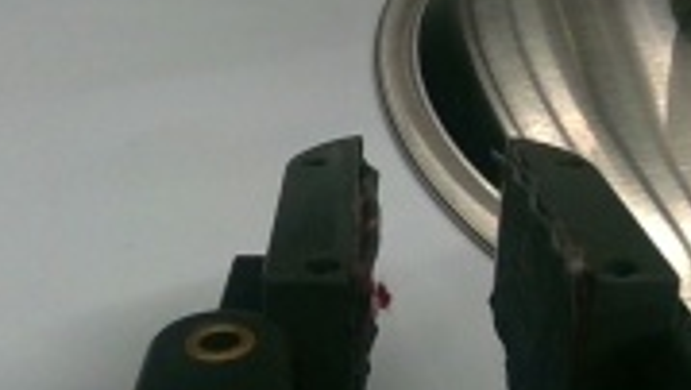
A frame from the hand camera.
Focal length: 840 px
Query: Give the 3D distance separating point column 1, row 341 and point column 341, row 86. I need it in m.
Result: My estimate is 0.083 metres.
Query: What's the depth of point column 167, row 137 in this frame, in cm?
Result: Point column 167, row 137 sits about 16.2 centimetres away.
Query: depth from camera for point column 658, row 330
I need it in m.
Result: Its depth is about 0.074 metres.
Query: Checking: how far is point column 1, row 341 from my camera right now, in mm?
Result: Point column 1, row 341 sits about 130 millimetres away.
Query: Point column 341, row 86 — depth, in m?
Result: I'd estimate 0.177 metres.
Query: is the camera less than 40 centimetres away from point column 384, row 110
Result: Yep.
